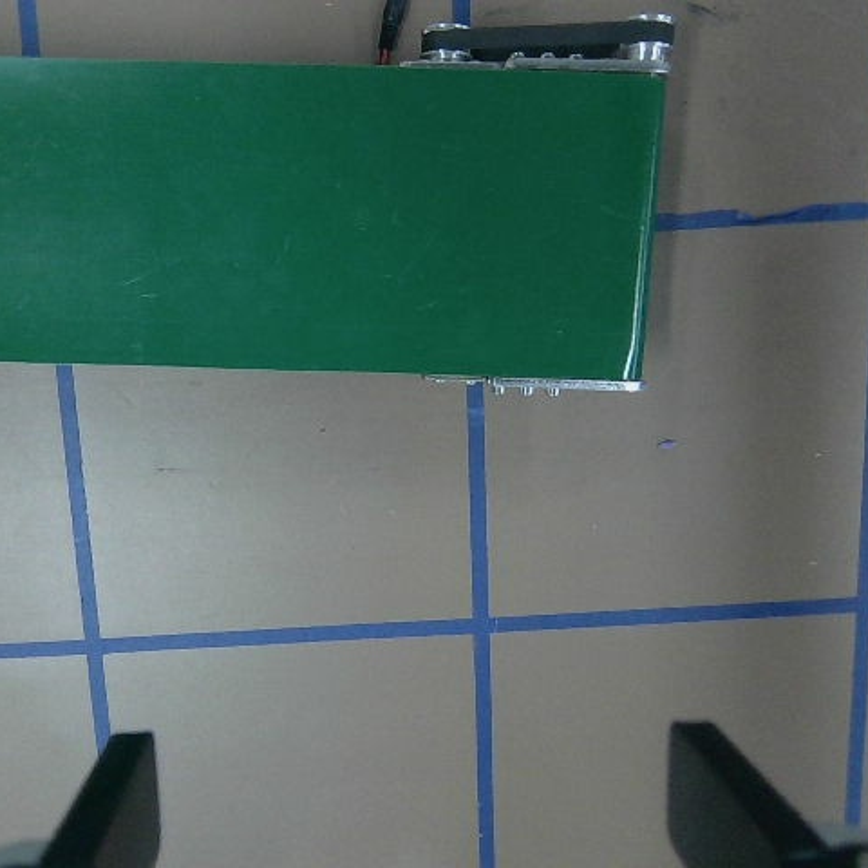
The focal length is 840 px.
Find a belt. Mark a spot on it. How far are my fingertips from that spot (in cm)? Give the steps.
Where the fingertips would meet: pixel (407, 742), depth ~ 16.0 cm
Belt: pixel (216, 208), depth ~ 42.0 cm
Forward = object depth - fingertip depth = 42.0 - 16.0 = 26.0 cm
Right of the fingertips ~ -7.9 cm
Down from the fingertips ~ -17.1 cm
Total distance = sqrt(forward**2 + right**2 + down**2) = sqrt(26.0**2 + (-7.9)**2 + (-17.1)**2) = 32.1 cm
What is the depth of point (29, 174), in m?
0.418
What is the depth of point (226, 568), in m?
0.524
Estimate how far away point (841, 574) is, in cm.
52.5
